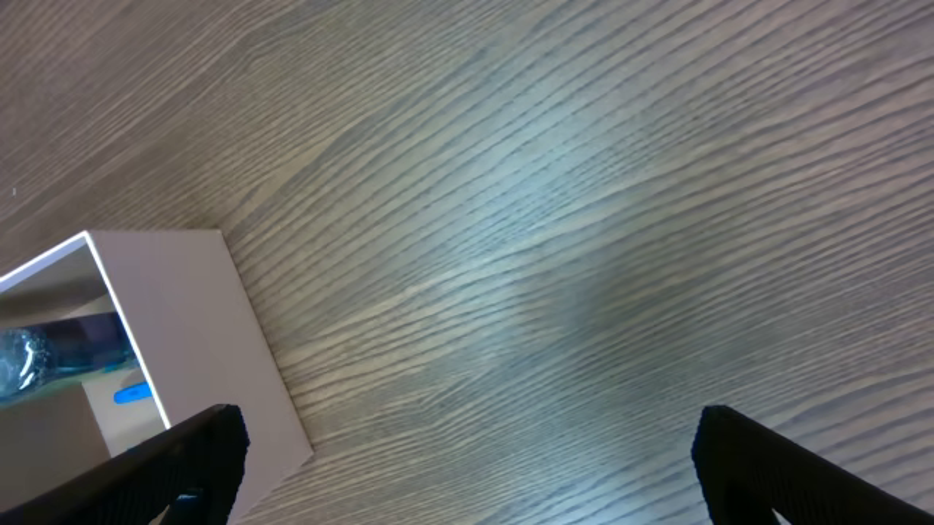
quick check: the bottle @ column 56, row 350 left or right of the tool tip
left

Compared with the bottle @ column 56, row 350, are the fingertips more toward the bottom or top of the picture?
bottom

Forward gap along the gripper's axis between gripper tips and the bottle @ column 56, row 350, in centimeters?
17cm

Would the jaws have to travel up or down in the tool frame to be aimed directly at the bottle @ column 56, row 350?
down

